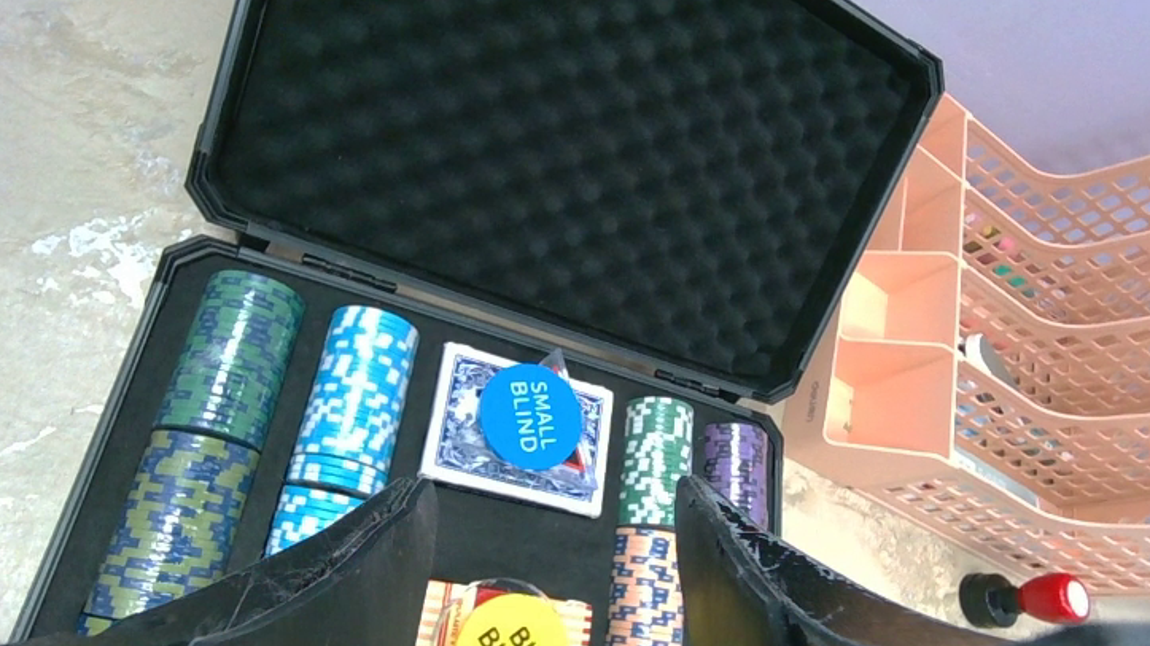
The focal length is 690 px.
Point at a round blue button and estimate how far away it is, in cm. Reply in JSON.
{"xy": [530, 403], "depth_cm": 31.2}
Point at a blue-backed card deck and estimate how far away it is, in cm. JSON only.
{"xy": [458, 462], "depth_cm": 30.4}
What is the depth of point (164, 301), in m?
0.27
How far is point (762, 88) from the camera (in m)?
0.36
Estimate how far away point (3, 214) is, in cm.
29.9
